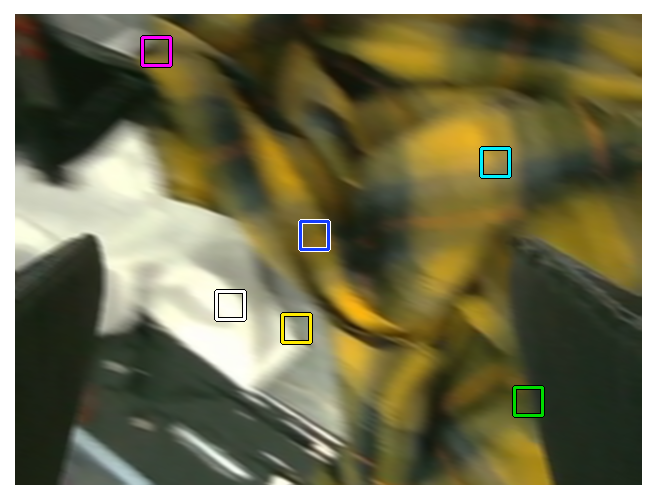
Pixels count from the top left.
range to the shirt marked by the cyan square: 34.4 centimetres
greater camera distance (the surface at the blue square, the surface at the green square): the surface at the green square
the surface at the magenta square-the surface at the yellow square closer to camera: the surface at the magenta square
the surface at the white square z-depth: 56.1 centimetres
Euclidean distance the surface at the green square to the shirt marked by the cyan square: 17.4 centimetres
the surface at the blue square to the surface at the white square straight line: 21.1 centimetres
